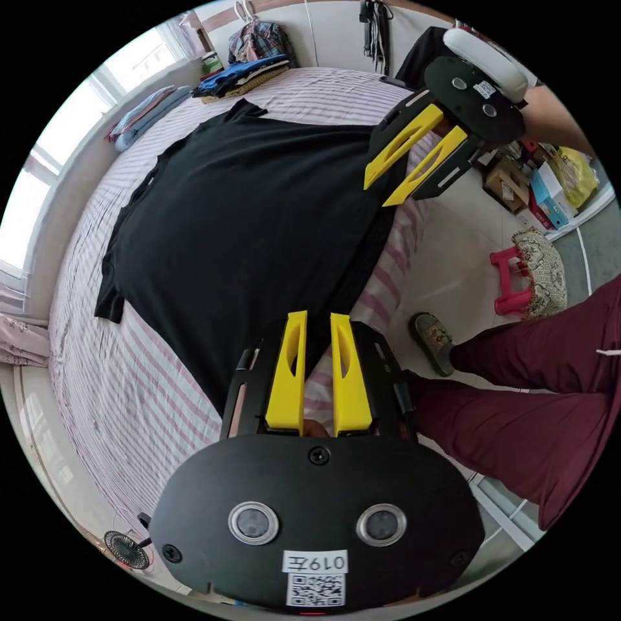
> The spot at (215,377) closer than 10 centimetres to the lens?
no
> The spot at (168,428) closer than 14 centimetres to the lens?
no
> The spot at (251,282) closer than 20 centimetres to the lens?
no
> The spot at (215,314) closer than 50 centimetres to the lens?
yes
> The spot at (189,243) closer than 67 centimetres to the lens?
yes
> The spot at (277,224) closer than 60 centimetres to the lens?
yes
